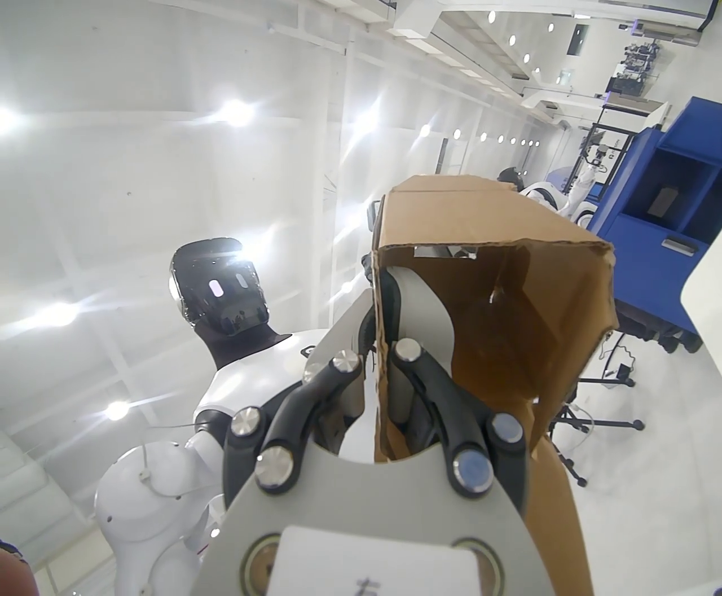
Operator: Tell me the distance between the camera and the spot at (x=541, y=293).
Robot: 14.2 centimetres.
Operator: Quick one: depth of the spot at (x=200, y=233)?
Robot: 327.6 centimetres.
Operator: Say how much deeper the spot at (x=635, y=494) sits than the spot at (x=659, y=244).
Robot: 27.3 centimetres.
